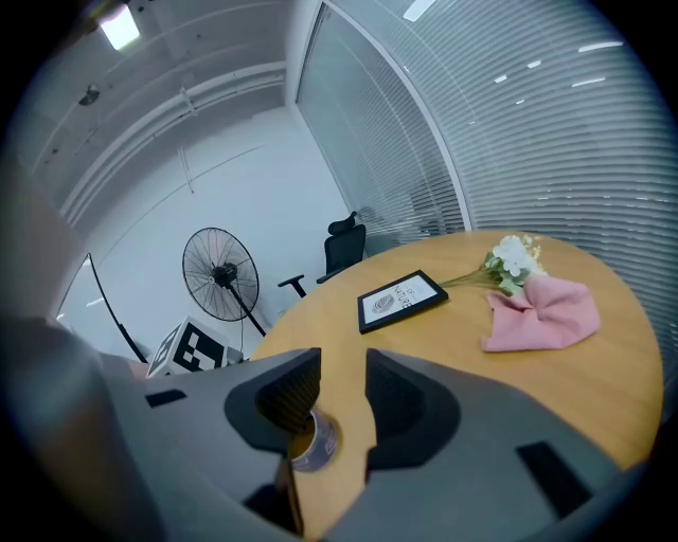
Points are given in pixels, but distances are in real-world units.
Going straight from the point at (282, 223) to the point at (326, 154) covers 0.79 m.
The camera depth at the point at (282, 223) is 1.46 m.
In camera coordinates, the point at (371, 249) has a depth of 1.52 m.
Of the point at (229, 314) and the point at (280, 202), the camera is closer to the point at (229, 314).
